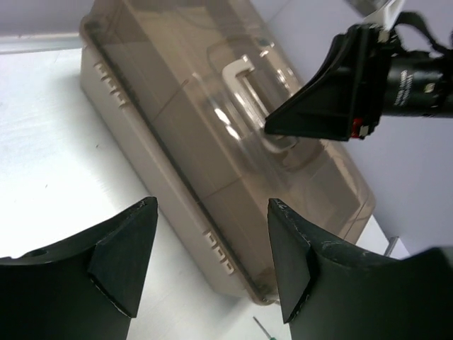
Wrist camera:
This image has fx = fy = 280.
> Is the handle at (244,88) beyond where the jaws end up after a 4.4 inches advance along their pointing direction? Reply YES or NO.
YES
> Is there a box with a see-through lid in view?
Yes, there is a box with a see-through lid.
> Is the handle at (244,88) found on the right side of the jaws from the camera's view? Reply YES or NO.
YES
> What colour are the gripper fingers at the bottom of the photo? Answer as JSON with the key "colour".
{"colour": "black"}
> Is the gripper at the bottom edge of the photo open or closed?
The gripper is open, with its two fingers apart.
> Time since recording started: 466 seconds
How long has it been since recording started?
466 seconds
